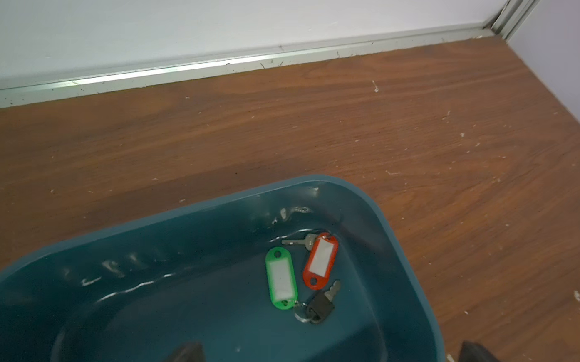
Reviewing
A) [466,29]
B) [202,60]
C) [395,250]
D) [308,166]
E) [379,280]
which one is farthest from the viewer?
[466,29]

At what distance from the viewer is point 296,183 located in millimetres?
215

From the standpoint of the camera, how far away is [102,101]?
31.9 cm

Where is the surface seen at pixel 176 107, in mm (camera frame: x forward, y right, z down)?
(324, -121, -74)

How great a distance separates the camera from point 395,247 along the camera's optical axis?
0.190 metres

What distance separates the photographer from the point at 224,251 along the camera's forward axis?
0.243m

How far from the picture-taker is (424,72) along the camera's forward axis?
40.1cm

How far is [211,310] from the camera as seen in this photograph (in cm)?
22.2

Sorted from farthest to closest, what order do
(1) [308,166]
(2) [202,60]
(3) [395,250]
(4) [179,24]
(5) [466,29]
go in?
(5) [466,29] → (2) [202,60] → (4) [179,24] → (1) [308,166] → (3) [395,250]

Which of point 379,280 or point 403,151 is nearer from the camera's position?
point 379,280

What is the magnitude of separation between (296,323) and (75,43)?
1.086 ft

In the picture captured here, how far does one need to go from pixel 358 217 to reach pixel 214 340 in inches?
5.45

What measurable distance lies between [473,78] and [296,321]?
42.4 centimetres

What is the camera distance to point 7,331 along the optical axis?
0.168m

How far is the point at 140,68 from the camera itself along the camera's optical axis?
1.127 feet

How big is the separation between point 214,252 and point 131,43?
0.236 metres

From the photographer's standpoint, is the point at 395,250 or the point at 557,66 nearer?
the point at 395,250

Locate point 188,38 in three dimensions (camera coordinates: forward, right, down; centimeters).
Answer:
(34.1, -11.3, -15.1)

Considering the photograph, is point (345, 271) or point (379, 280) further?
point (345, 271)

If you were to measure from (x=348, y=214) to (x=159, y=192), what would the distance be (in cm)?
17.4

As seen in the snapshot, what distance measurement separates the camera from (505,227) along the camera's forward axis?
0.285 metres

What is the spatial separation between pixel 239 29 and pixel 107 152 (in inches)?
7.57

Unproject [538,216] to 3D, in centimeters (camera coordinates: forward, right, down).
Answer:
(29.7, 29.6, 4.0)
